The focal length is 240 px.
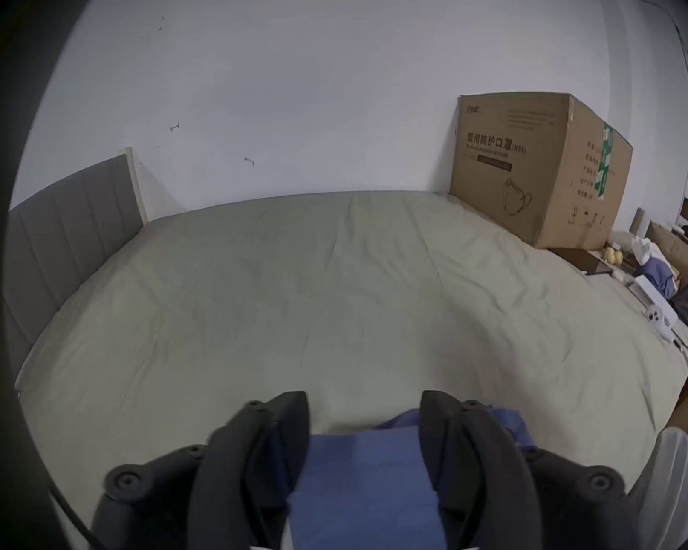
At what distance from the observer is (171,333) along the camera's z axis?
0.327 m

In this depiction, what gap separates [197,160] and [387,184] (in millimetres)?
861

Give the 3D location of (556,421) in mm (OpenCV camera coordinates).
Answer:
(258, 179, 178)

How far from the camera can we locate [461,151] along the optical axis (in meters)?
0.927

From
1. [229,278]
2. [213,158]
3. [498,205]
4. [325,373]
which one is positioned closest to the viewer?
[325,373]

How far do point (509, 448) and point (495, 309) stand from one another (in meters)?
0.378

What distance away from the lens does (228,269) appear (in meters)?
0.484

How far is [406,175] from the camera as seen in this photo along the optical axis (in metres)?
1.031

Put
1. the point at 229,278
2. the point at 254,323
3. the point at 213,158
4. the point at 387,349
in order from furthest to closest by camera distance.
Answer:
1. the point at 213,158
2. the point at 229,278
3. the point at 254,323
4. the point at 387,349

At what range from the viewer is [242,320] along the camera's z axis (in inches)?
13.98

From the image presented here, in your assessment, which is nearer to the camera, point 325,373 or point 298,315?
point 325,373

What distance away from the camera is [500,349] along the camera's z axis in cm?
28.7

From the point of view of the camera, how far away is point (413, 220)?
2.292 feet

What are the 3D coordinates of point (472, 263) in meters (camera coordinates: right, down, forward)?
(0.286, -0.030, 0.489)

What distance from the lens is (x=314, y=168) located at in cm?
96.8

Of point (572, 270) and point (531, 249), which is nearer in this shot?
point (572, 270)

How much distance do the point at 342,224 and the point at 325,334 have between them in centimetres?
41.1

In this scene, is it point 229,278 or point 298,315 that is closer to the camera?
point 298,315

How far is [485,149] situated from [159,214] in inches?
57.69

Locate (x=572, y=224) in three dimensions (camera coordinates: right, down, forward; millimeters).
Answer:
(742, -182, 542)

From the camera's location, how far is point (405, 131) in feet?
3.017

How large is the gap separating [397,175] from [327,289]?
2.694 ft

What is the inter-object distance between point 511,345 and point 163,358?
0.522 meters
